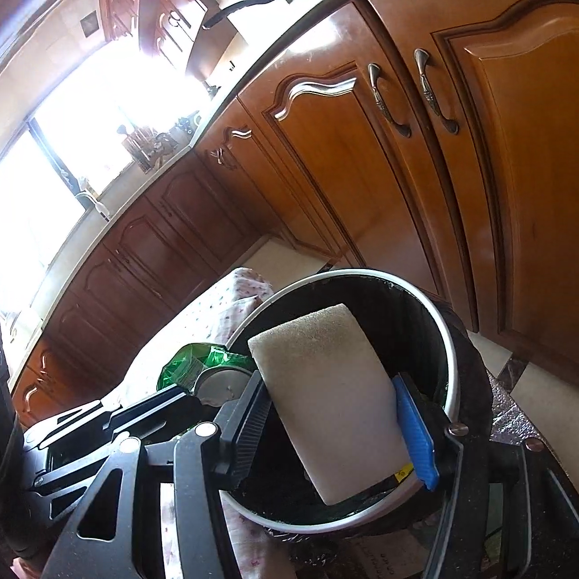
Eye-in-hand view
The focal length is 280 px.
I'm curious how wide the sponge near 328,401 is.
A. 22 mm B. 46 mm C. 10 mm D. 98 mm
B
